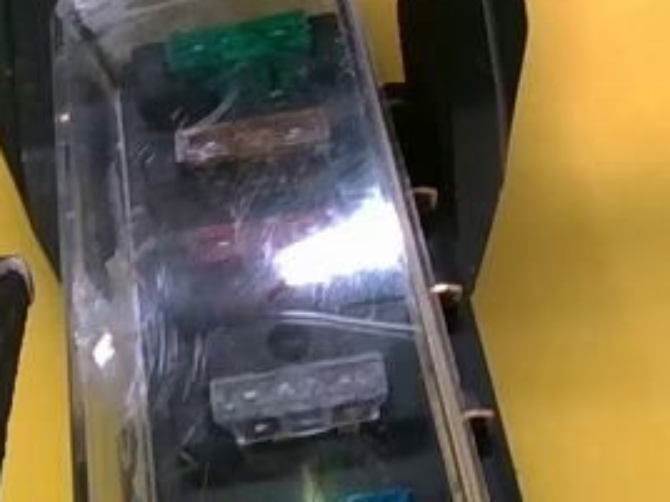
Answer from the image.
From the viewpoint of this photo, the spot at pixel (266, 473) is 10.5 centimetres away.
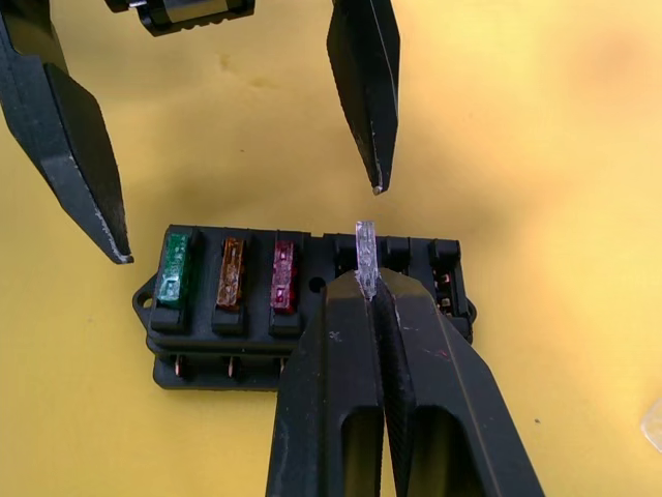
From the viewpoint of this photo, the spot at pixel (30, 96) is 9.2 centimetres away.
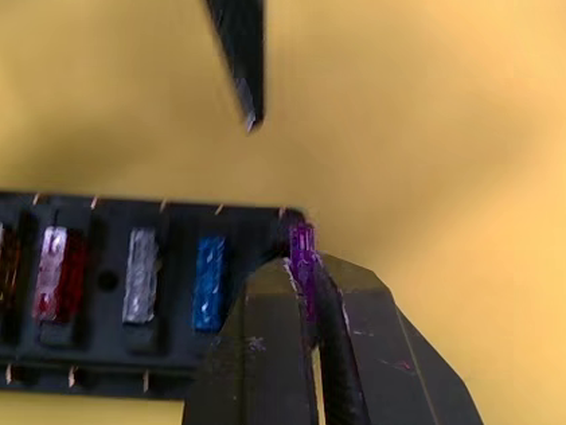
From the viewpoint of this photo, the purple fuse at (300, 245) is 10.9 centimetres away.
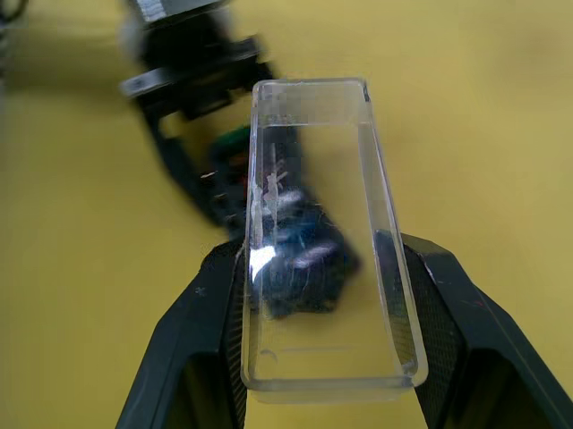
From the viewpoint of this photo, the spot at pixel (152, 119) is 18.6 centimetres away.
